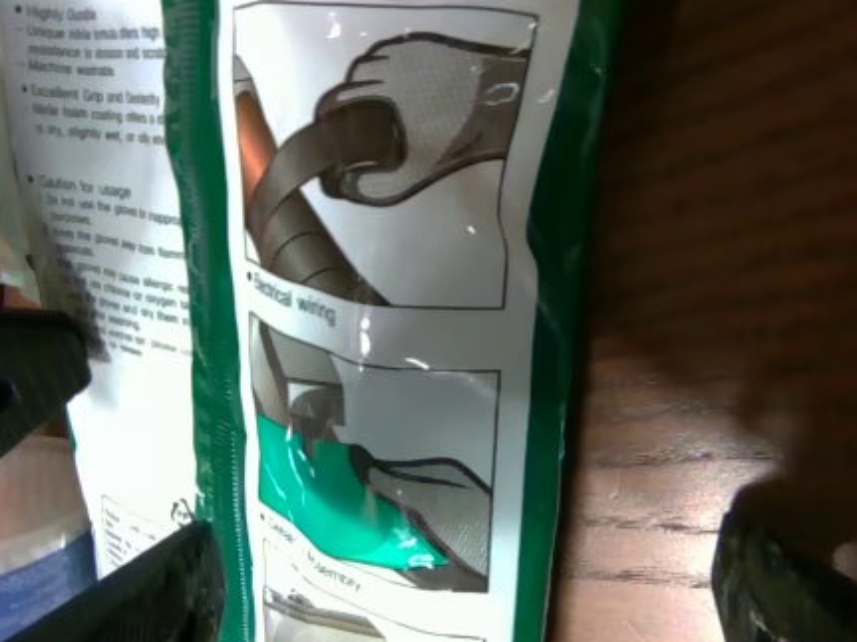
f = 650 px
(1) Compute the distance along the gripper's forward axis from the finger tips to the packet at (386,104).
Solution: 13 mm
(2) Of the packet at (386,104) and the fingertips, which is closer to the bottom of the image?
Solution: the fingertips
